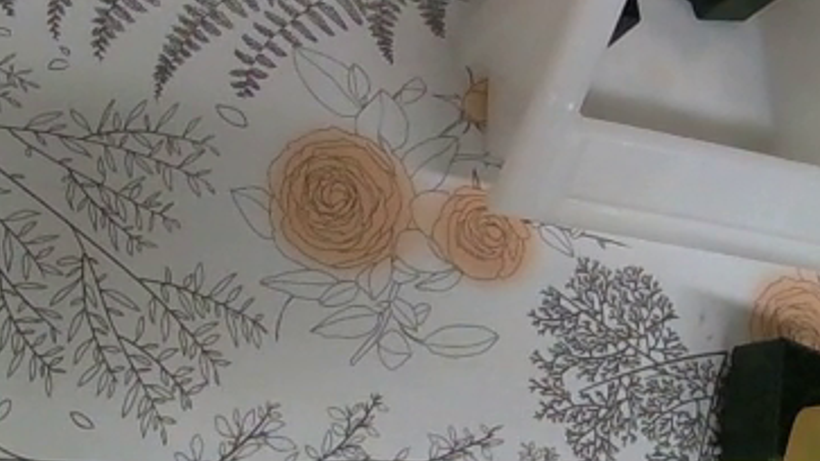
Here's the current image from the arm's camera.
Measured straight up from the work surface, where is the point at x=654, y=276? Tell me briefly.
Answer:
The point at x=654, y=276 is 0.0 centimetres above the work surface.
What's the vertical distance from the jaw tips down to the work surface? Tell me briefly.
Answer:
To bring its tips level with the work surface, the hand must descend 12.0 centimetres.
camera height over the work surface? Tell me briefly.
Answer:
The lens's height over the work surface is 21.6 centimetres.
